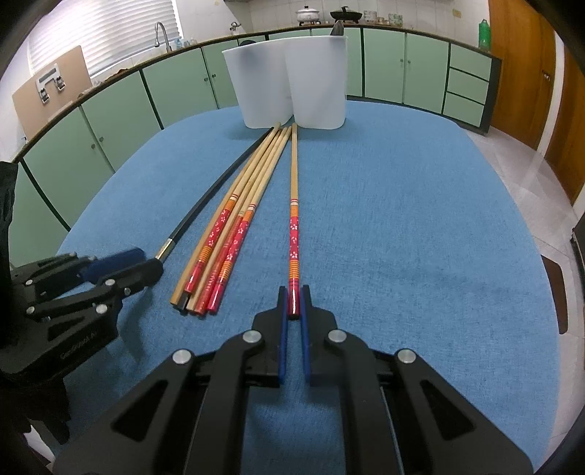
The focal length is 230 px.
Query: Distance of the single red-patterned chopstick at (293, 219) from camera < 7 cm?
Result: no
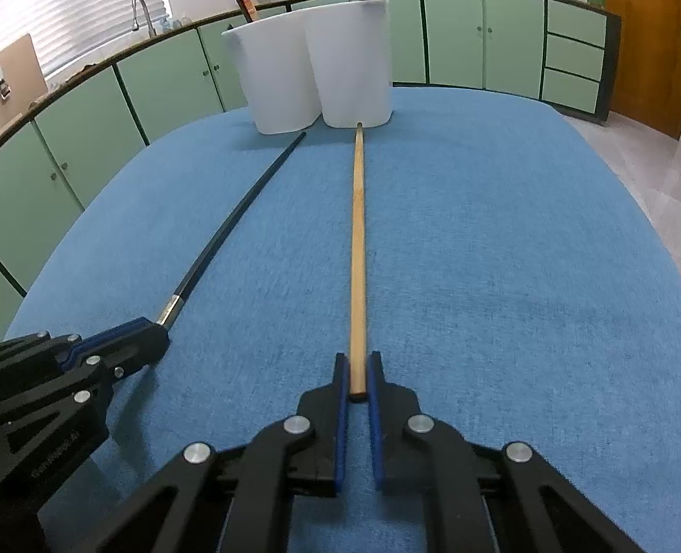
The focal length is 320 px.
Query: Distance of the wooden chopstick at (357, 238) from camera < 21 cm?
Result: yes
